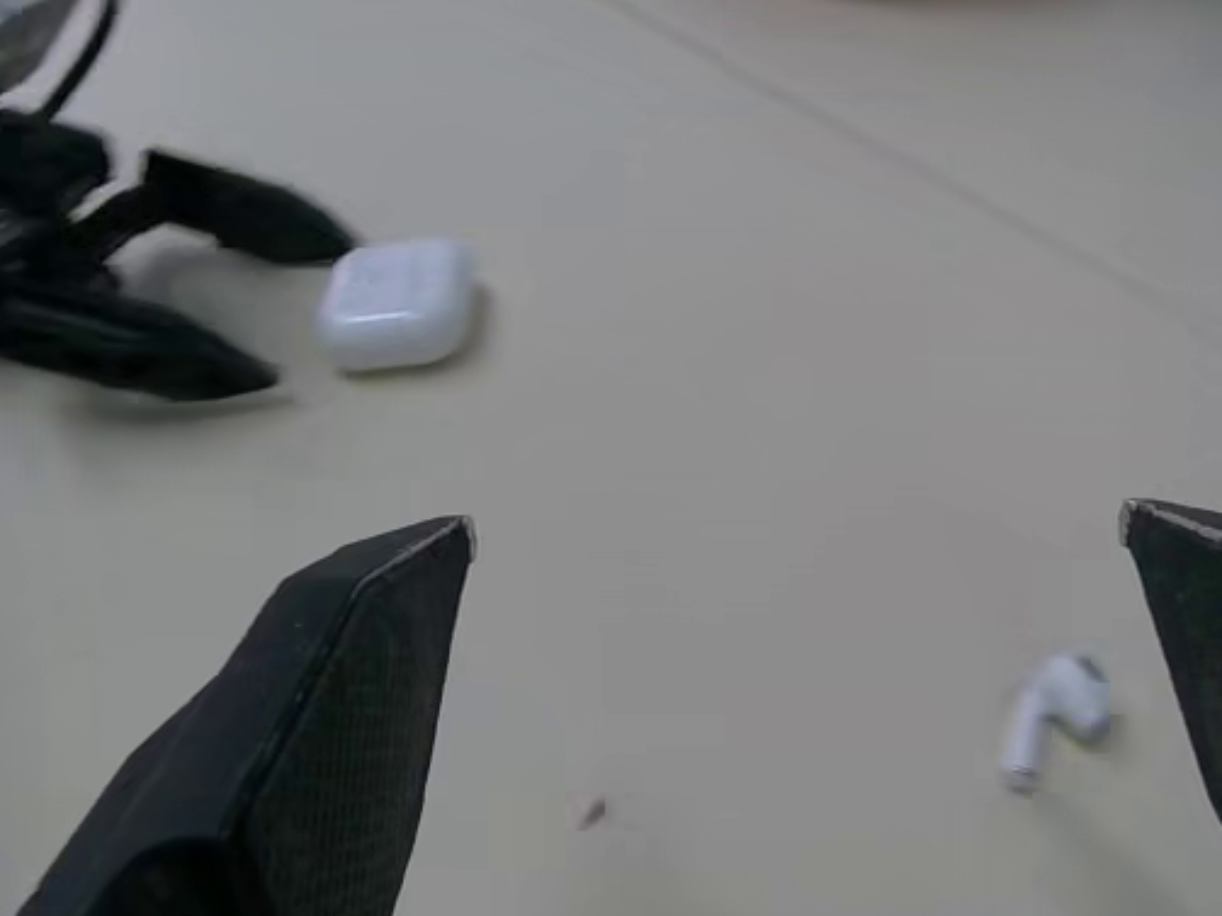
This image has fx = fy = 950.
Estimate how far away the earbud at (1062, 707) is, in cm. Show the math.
Actual size ≈ 2.5 cm
Opposite edges: (1001, 754), (1104, 677)
Size in the image = sqrt((1104 - 1001)^2 + (754 - 677)^2) = 129 px
Distance = focal length * actual size / size in the image = 950 * 2.5 / 129 = 18.4 cm
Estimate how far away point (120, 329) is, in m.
0.270
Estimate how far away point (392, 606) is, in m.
0.079
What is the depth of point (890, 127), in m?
0.371
